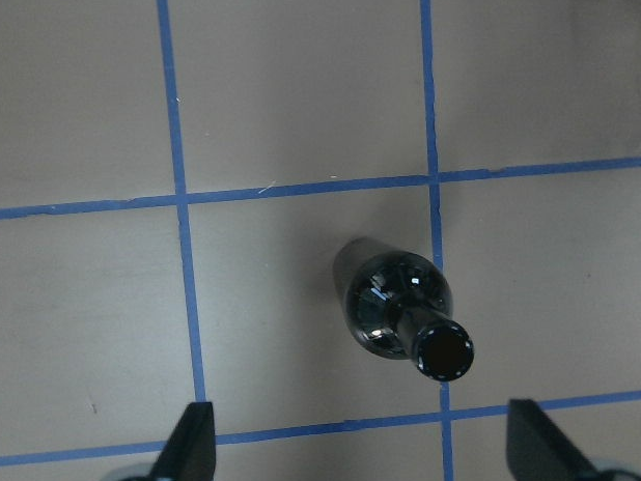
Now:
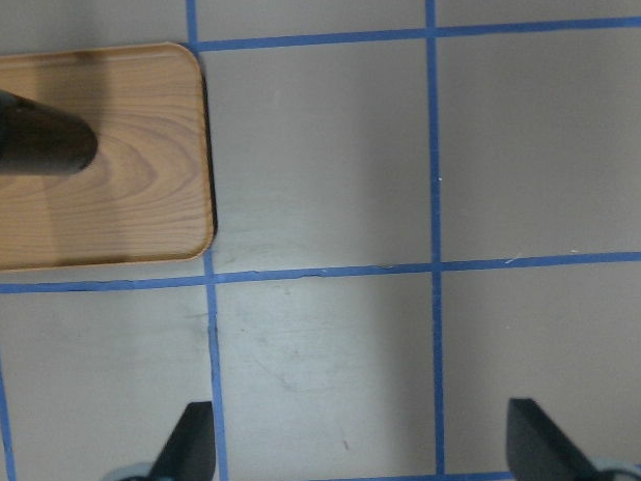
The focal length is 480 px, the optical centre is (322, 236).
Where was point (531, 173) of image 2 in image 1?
[279, 91]
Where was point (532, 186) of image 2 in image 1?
[282, 105]
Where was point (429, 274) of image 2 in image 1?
[175, 207]
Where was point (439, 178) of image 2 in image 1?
[177, 99]
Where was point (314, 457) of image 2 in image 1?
[58, 424]
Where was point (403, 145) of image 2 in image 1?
[134, 62]
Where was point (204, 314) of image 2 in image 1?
out of view
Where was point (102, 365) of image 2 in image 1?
out of view
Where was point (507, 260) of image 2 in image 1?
[261, 189]
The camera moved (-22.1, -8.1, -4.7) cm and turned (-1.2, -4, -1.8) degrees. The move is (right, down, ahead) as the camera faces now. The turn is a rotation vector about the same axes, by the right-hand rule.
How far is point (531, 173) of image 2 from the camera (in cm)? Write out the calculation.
Same point in image 1: (279, 91)
Lens distortion: small
With the camera's turn undone = (279, 91) rotated by (1.2, 4, 1.8) degrees = (317, 80)
Shift in x = 317 - 531 = -214 px
Pixels from centre = 317 - 322 = -5 px
Depth = (focal length × move right - pixels from centre × move ahead) / shift = (480 × (-22.1) - (-5) × (-4.7)) / (-214) = (-10608 - 23.5) / (-214) = -10631.5 / (-214) = 49.7 cm
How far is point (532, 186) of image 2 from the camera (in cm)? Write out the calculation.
Same point in image 1: (282, 105)
Lens distortion: small
With the camera's turn undone = (282, 105) rotated by (1.2, 4, 1.8) degrees = (320, 94)
Shift in x = 320 - 532 = -212 px
Pixels from centre = 320 - 322 = -2 px
Depth = (focal length × move right - pixels from centre × move ahead) / shift = (480 × (-22.1) - (-2) × (-4.7)) / (-212) = (-10608 - 9.4) / (-212) = -10617.4 / (-212) = 50.1 cm
